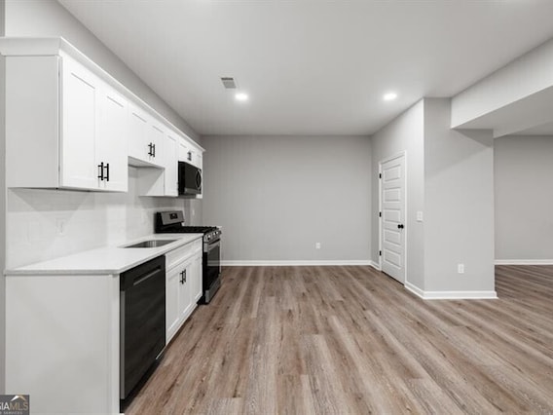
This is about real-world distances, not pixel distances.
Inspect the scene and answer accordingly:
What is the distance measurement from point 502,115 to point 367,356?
10.4 ft

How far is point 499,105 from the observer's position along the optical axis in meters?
3.12

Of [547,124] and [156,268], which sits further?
[547,124]

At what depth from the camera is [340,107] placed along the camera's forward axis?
4381mm

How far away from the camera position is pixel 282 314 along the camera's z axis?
11.2ft

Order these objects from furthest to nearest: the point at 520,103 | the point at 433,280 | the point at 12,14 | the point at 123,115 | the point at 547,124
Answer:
the point at 547,124
the point at 433,280
the point at 520,103
the point at 123,115
the point at 12,14

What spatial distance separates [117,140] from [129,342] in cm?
154

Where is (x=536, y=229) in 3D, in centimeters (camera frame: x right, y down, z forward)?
(554, 46, 605)

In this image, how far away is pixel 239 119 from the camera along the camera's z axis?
498 cm

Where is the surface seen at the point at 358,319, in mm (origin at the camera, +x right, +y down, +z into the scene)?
(937, 1267, 3259)

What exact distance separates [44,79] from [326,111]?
3.66 meters

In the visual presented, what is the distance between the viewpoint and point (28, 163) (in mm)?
1725

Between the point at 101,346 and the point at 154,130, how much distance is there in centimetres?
222

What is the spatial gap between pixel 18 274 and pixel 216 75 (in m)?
2.62

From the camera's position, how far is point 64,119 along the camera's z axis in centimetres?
177

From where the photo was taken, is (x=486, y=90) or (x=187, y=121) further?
(x=187, y=121)

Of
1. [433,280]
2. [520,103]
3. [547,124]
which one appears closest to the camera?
[520,103]

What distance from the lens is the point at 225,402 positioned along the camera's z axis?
6.21ft

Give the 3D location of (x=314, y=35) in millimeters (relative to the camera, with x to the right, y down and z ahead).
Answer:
(338, -1508, 2519)

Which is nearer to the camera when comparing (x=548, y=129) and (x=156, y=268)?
(x=156, y=268)

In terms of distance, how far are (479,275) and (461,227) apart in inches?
28.2

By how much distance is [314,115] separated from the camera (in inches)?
188

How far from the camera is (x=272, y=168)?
6138 millimetres
